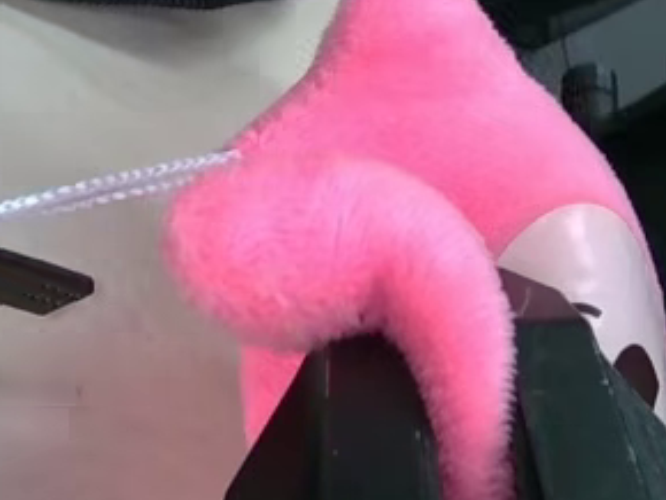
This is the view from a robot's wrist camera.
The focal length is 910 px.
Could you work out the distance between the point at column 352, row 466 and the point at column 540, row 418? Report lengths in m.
0.014
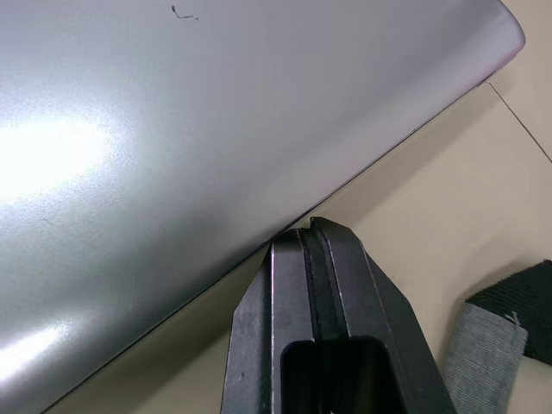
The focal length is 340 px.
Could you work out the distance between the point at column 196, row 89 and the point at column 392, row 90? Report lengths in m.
0.059
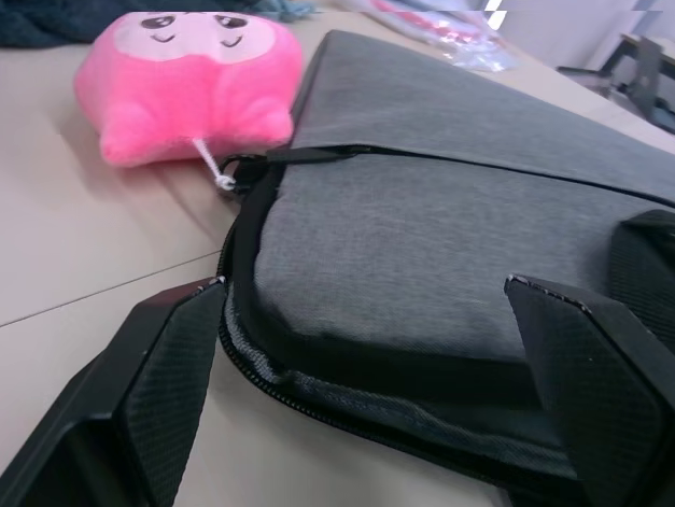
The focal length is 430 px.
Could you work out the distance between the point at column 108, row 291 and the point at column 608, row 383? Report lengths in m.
0.146
